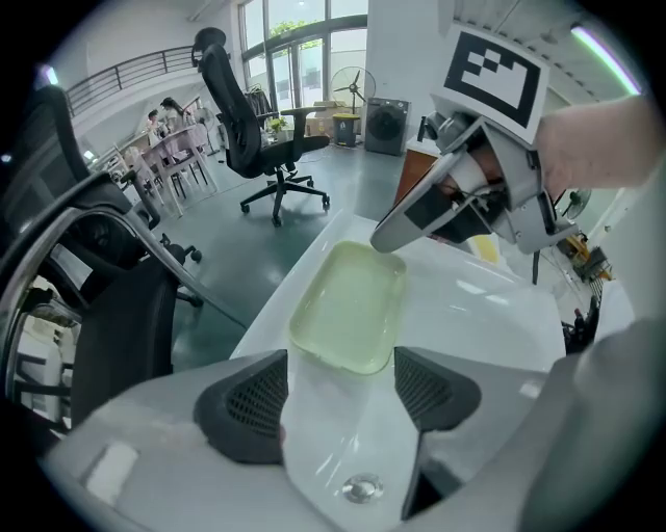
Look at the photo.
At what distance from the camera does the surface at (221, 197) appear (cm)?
123cm

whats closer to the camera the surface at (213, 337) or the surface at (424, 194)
The surface at (424, 194)

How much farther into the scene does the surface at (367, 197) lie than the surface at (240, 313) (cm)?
57cm

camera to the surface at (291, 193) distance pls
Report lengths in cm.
120cm

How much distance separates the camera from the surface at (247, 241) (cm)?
86cm

